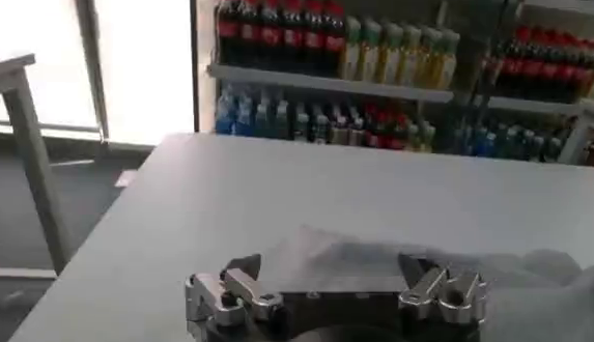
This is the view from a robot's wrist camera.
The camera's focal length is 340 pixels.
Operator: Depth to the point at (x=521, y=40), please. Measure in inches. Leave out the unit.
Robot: 47.9
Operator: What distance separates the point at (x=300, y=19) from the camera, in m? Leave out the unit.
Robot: 1.144
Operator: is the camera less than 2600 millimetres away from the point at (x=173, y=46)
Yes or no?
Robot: Yes
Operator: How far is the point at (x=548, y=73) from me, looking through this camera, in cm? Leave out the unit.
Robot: 124.1
